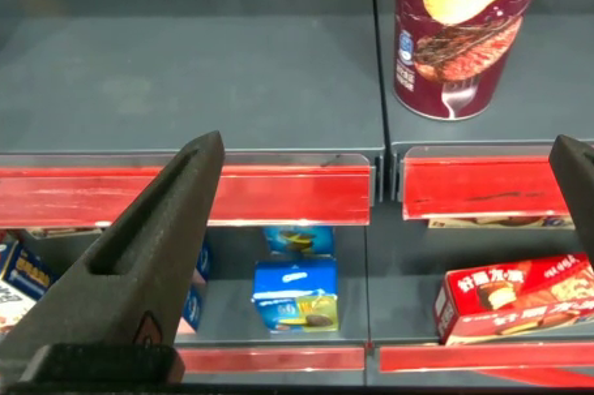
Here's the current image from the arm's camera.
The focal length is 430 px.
Operator: I'd like to know the width of the blue box located at (293, 297). Tell me briefly.
Robot: The physical width of the blue box located at (293, 297) comes out to 0.091 m.
